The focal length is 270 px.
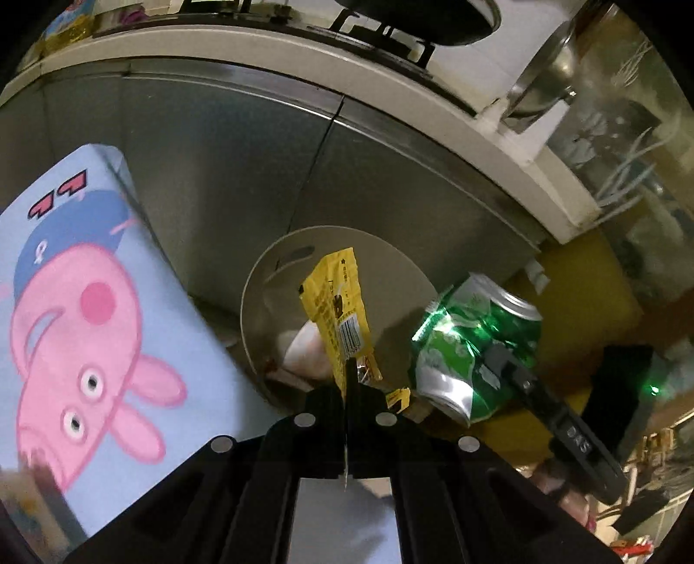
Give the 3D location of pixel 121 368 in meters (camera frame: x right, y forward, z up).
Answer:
(-0.133, 0.114, -0.043)

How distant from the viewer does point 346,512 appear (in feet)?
0.413

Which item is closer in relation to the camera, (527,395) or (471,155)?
(527,395)

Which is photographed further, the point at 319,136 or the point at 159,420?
the point at 319,136

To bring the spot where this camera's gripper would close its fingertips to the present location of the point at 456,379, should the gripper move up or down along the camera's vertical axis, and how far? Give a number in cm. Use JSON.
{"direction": "down", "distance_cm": 2.3}

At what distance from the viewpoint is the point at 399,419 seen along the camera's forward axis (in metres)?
0.078

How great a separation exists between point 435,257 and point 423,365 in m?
0.263

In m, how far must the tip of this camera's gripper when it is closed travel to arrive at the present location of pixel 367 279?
0.199

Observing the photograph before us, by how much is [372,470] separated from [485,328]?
137mm

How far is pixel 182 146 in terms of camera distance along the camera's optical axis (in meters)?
0.307

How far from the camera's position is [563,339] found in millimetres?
280

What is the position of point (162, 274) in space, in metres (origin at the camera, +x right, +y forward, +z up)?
(-0.123, 0.149, 0.016)

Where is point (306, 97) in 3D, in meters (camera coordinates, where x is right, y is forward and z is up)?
(-0.042, 0.244, 0.234)

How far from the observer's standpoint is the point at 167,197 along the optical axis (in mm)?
394

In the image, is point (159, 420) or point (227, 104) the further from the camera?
point (227, 104)

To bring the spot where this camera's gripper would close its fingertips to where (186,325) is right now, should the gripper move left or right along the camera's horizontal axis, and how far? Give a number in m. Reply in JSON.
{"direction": "left", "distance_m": 0.097}

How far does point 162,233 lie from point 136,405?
505 millimetres

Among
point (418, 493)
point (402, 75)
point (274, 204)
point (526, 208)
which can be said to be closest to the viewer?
point (418, 493)

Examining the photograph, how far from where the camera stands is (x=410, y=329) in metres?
0.307

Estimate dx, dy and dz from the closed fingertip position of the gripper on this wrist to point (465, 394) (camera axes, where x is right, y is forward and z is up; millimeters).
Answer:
(87, 35, -34)

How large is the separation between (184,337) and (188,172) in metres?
0.346

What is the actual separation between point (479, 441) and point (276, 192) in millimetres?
383

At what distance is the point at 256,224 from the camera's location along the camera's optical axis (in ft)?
1.367

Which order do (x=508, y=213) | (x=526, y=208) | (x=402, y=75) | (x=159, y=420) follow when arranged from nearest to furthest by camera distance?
(x=159, y=420)
(x=402, y=75)
(x=526, y=208)
(x=508, y=213)

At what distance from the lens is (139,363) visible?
12.1 centimetres

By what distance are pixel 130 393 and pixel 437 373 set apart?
0.201 m

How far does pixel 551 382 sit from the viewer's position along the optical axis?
0.911 ft
